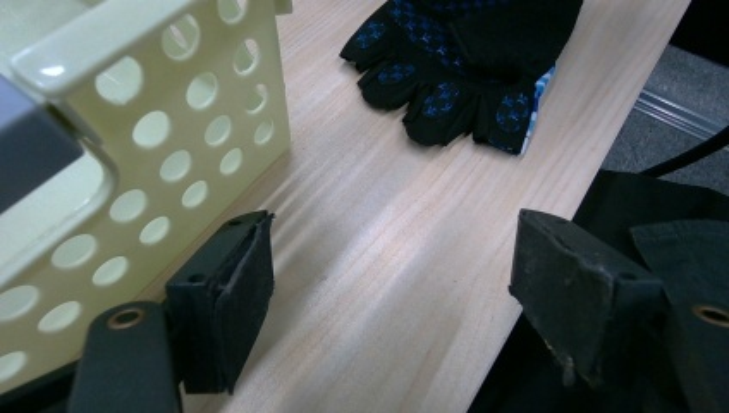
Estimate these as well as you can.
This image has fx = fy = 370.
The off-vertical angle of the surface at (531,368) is 62 degrees.
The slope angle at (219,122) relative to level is 84 degrees.
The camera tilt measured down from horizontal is 62 degrees.
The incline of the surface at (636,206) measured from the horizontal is 10 degrees.
